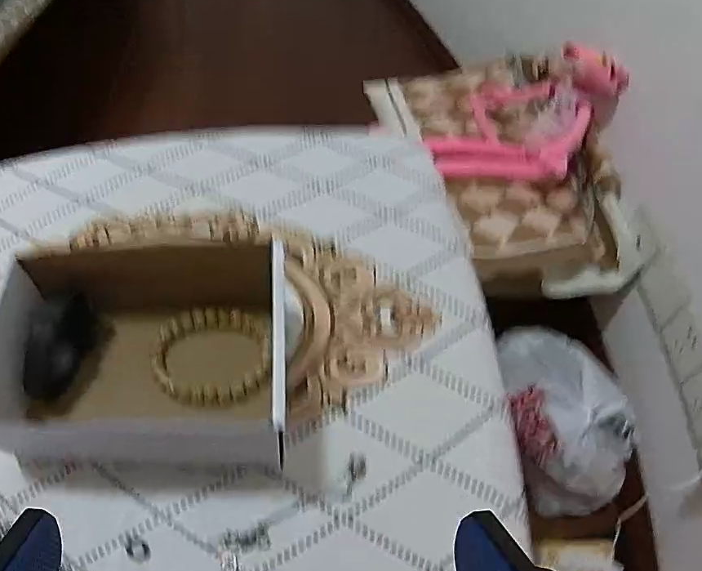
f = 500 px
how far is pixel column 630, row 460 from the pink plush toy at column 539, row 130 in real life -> 55 cm
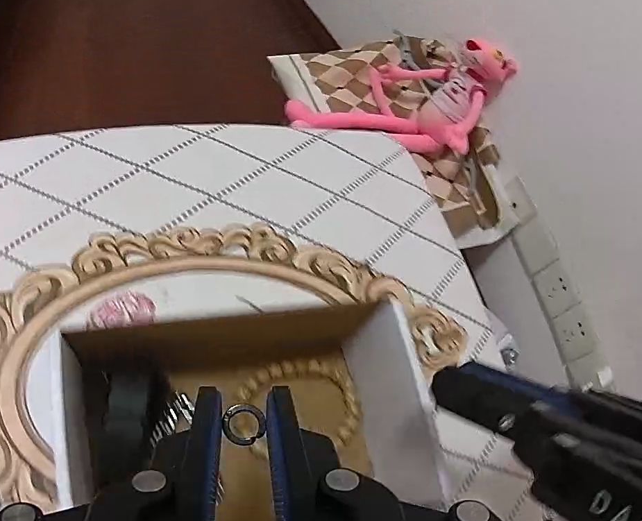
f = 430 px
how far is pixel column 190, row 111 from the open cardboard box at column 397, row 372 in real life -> 95 cm
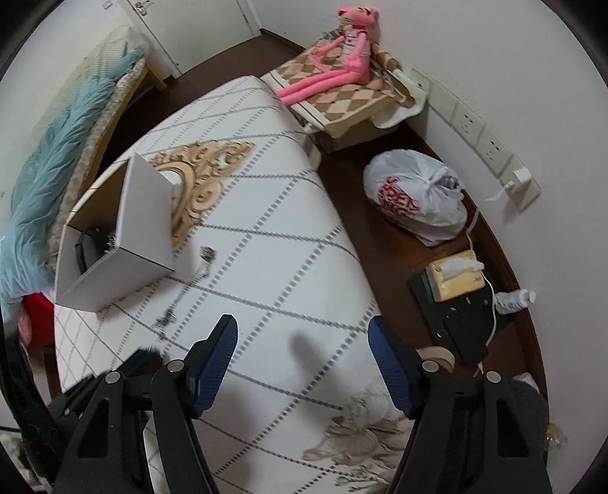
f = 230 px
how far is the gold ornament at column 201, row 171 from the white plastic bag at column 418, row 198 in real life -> 41 cm
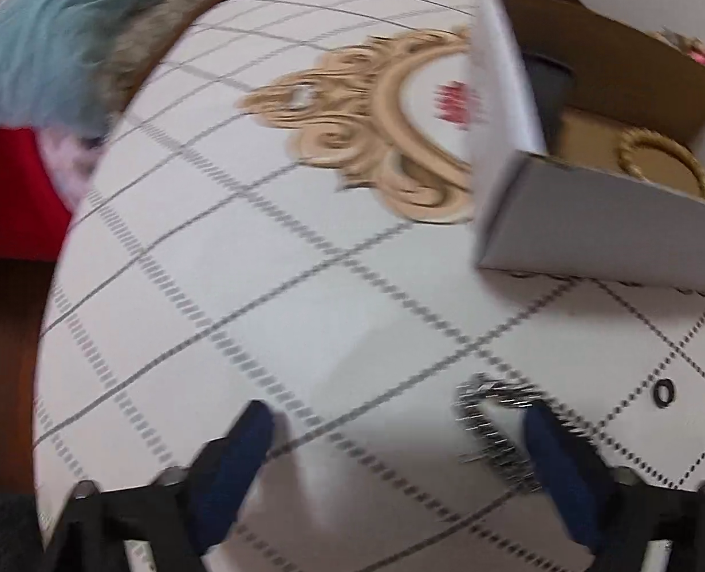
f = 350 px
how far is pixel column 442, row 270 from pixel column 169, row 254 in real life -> 13 cm
